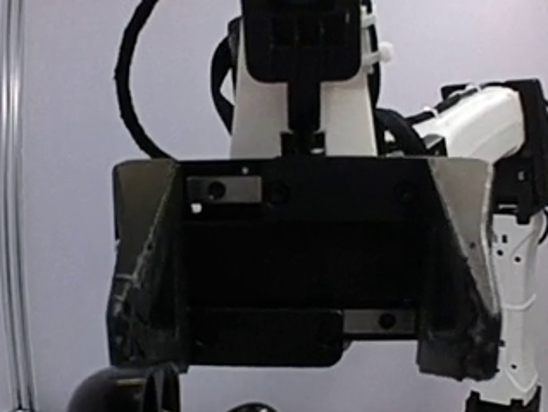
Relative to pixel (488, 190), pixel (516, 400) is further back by 373 millimetres.
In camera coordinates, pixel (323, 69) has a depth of 173 millimetres.
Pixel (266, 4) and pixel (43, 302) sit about 910 millimetres from each other.
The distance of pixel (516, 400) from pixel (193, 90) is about 624 millimetres.
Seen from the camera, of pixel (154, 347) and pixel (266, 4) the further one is pixel (266, 4).
